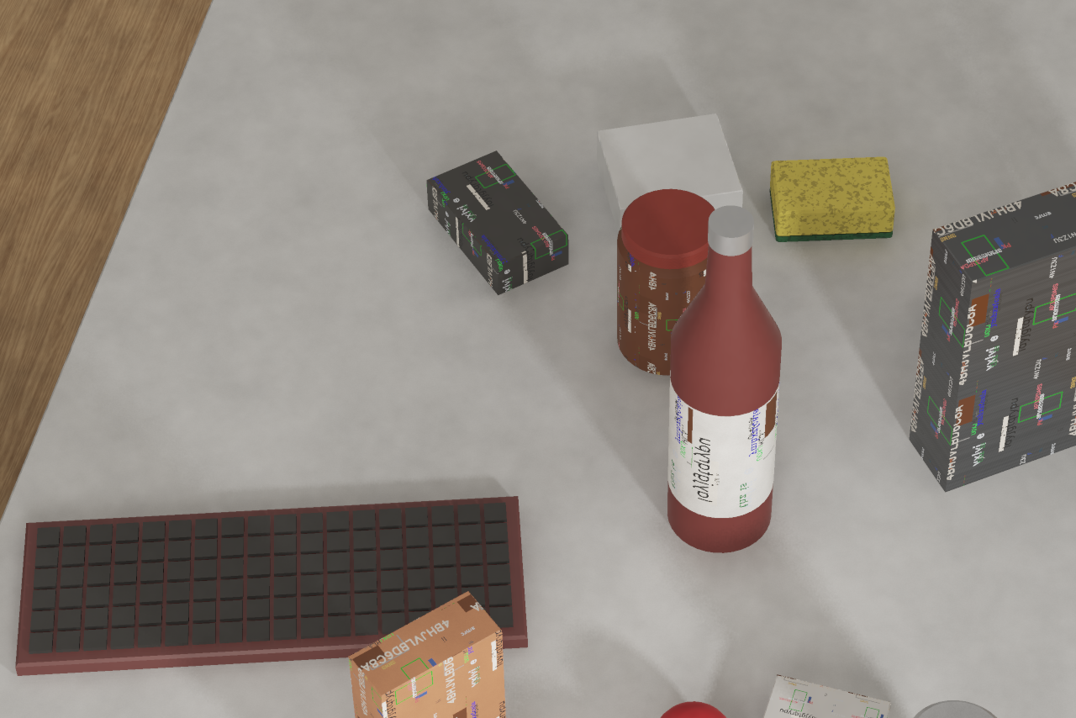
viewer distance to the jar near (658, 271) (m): 2.2
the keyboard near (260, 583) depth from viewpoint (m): 2.1
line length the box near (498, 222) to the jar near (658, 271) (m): 0.2
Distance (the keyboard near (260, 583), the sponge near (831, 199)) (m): 0.6
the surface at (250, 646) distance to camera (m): 2.1
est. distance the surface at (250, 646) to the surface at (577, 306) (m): 0.4
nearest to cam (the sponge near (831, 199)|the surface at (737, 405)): surface at (737, 405)
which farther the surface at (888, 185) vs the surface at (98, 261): surface at (98, 261)
